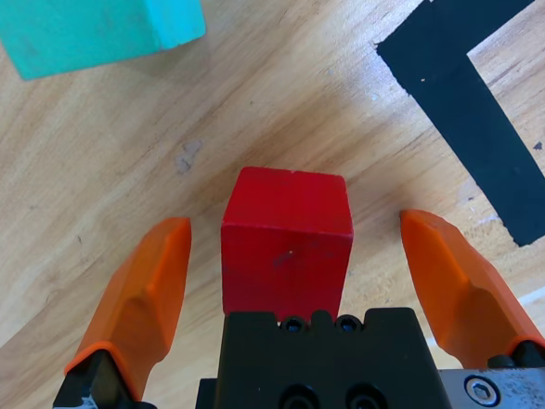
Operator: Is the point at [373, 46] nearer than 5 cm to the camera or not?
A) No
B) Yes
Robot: A
